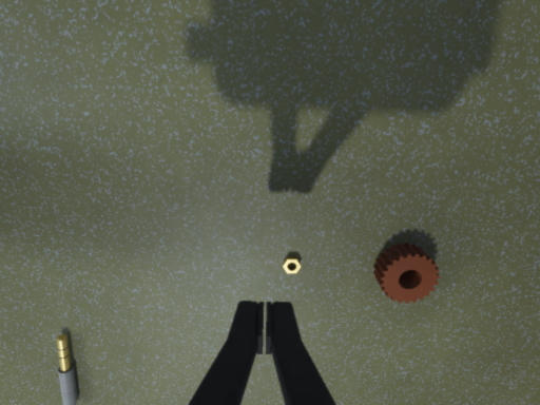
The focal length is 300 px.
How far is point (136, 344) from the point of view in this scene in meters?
0.219

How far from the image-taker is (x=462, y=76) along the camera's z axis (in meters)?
0.154

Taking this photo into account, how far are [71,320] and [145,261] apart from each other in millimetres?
78

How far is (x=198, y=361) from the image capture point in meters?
0.224

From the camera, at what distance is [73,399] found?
9.06 inches

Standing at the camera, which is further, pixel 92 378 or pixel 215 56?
pixel 92 378

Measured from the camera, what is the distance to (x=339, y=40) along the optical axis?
0.492 feet

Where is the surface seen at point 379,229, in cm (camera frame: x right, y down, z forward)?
(6.8, 1.7, 18.4)

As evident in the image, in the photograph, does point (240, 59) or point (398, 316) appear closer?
point (240, 59)

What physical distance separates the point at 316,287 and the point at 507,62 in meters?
0.164

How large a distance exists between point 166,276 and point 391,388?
191 mm

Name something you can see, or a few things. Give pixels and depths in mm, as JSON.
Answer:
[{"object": "plug", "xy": [66, 372], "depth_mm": 219}, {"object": "gear", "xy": [409, 281], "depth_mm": 188}, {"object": "nut", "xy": [293, 268], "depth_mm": 192}]

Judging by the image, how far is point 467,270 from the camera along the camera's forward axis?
193mm

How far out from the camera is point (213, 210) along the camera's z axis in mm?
182

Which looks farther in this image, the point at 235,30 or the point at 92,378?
the point at 92,378

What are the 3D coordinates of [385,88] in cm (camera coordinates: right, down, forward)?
(6.1, -6.1, 15.7)

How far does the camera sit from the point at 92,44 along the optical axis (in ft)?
0.502

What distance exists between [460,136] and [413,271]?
85 mm
